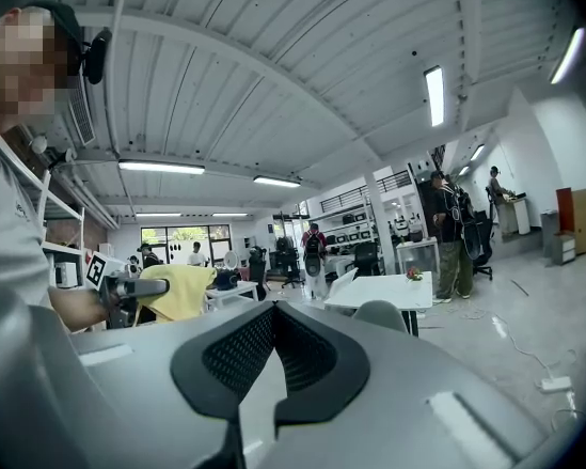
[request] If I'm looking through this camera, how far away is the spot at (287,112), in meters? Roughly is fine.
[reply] Looks like 1.82 m.
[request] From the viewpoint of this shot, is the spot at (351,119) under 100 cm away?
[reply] No
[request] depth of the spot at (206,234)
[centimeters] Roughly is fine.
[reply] Close to 536 cm.
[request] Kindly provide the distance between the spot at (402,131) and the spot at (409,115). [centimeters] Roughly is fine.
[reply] Just about 52 cm.
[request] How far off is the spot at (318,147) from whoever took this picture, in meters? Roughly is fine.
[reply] It's about 2.82 m away.
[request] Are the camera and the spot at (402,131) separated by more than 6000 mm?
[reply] No
